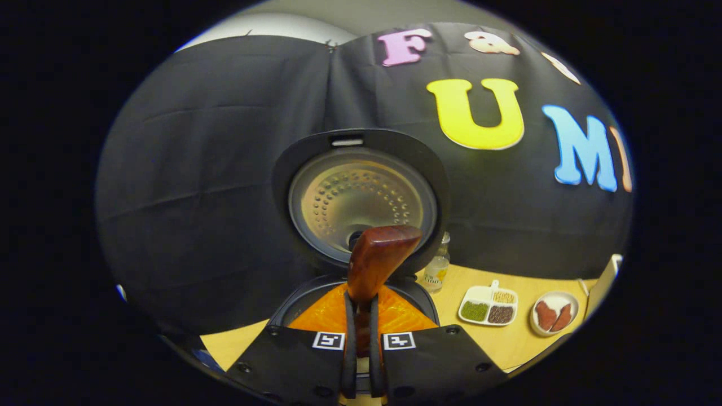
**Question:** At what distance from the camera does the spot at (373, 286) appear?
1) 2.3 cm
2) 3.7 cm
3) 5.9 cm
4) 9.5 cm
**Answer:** 4) 9.5 cm

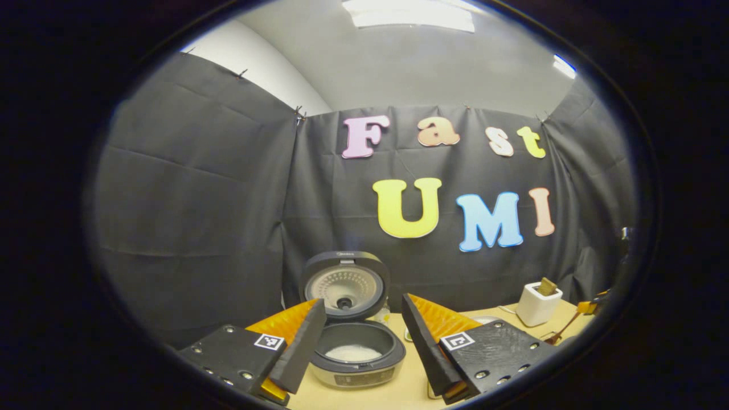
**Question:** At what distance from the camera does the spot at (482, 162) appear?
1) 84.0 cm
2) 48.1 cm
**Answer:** 1) 84.0 cm

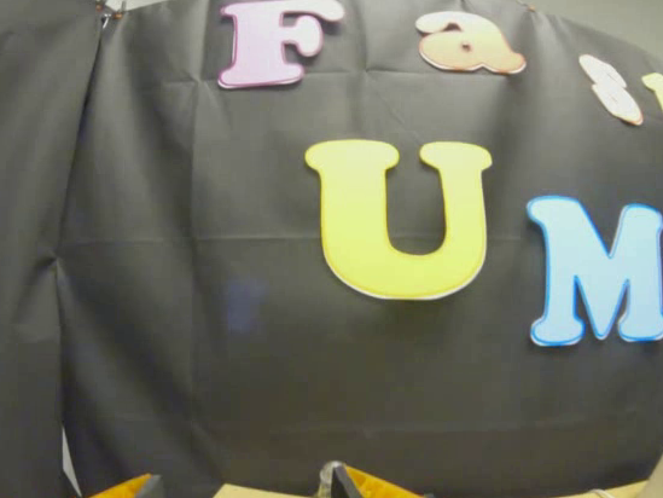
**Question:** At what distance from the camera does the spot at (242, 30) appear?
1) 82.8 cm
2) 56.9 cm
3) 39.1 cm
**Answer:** 1) 82.8 cm

